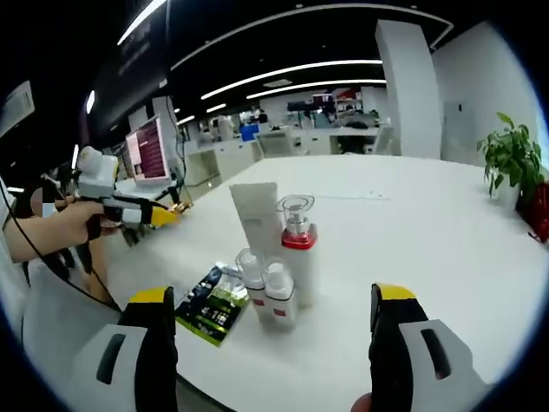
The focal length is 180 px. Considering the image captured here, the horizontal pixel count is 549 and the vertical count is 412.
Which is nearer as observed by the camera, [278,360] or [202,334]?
[278,360]

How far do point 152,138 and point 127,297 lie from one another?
0.519 m

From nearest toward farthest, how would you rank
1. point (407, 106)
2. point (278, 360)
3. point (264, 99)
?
point (278, 360) → point (407, 106) → point (264, 99)

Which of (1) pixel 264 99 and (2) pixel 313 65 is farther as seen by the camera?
(1) pixel 264 99

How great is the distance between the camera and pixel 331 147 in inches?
90.69

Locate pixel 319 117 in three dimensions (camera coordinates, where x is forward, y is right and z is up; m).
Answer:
(3.222, 0.882, 1.724)

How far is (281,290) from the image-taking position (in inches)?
7.12

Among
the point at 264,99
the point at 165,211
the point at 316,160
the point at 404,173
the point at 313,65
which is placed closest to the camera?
the point at 165,211

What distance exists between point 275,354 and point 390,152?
3074 mm

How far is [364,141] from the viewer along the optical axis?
8.896ft

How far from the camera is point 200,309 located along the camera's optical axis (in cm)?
26.3

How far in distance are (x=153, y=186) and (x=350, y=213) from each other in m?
0.686

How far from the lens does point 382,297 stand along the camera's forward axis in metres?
0.079

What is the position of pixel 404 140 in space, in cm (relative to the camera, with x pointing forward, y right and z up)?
(205.8, 188.8, 94.5)

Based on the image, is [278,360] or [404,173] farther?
[404,173]

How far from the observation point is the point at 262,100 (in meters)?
5.240

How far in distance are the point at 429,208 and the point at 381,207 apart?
16.5 cm

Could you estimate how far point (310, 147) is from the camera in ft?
7.683

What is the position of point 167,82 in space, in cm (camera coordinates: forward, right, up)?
(34.2, -27.8, 32.5)

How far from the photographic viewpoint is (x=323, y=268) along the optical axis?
31.5cm

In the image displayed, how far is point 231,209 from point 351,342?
532mm

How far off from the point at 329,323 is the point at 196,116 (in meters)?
5.955

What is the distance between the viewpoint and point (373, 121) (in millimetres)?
2831
